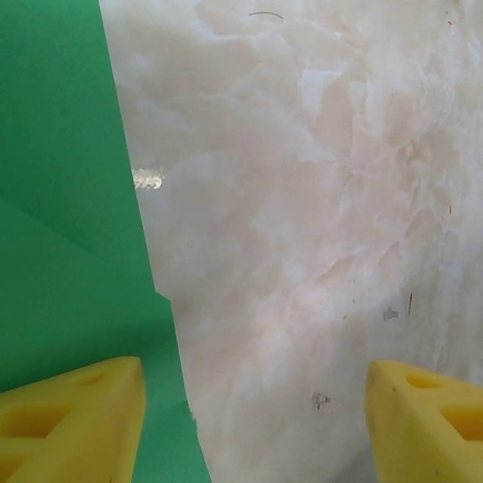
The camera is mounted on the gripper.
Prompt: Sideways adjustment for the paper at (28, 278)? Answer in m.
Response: 0.040 m left

